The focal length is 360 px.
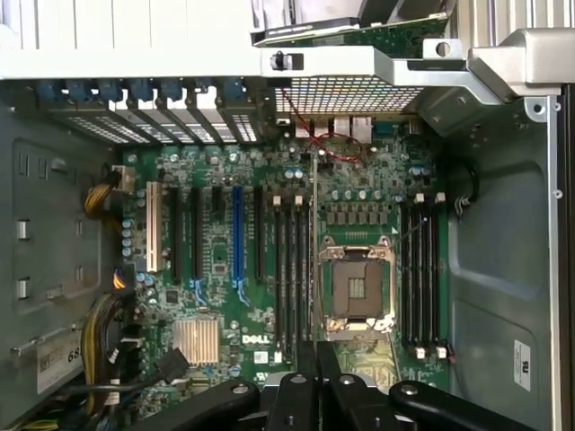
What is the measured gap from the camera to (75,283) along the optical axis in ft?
0.939

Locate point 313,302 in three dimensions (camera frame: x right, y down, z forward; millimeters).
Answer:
(26, 81, 346)

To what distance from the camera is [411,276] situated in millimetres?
352

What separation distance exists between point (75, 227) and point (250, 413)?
0.259 metres

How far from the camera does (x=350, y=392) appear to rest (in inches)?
3.65

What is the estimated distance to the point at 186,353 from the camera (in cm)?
34.6

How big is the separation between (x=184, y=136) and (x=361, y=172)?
6.87 inches

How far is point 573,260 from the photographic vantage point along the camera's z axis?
200mm

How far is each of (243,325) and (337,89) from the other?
236 millimetres

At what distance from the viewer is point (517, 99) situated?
0.210 meters

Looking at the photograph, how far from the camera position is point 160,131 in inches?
12.01

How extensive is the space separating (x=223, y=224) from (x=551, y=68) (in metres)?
0.280

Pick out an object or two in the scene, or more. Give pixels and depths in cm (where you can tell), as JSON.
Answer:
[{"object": "CPU socket", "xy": [357, 287], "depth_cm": 35.2}, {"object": "ram", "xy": [314, 260]}]

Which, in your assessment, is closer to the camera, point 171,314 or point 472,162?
point 472,162

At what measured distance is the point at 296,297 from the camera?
35.1cm

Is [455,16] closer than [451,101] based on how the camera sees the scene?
No

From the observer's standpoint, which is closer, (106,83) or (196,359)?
(106,83)

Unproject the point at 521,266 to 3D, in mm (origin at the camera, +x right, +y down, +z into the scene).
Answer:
(161, 32, 239)
